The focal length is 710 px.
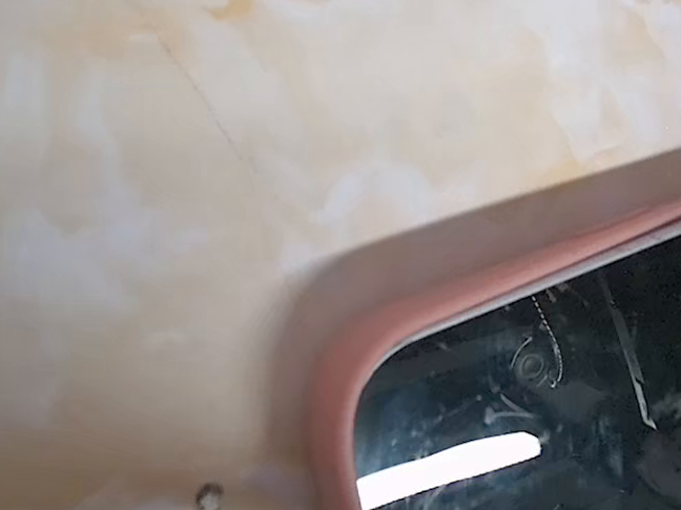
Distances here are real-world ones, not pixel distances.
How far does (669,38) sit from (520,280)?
0.196 ft

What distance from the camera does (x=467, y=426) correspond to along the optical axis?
0.093 m

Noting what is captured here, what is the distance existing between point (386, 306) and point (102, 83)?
0.045 m

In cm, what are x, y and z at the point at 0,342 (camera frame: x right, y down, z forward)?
(-3.6, 0.9, 8.0)

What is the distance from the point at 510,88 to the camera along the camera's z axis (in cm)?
10.8

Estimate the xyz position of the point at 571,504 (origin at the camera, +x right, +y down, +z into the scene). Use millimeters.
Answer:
(35, 35, 101)

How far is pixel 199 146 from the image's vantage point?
0.289ft

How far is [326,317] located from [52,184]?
0.036 metres

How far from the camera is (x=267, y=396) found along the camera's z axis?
9.3 cm

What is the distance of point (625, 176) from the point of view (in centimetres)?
12.1

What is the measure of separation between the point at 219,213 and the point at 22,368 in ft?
0.088

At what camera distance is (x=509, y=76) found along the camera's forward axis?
0.108 metres

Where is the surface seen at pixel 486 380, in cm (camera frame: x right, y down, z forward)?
(2.0, 1.6, 9.4)

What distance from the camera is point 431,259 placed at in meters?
0.103

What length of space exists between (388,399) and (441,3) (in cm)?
5.4

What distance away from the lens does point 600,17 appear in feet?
0.383

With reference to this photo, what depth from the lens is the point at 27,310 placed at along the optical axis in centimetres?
8.1
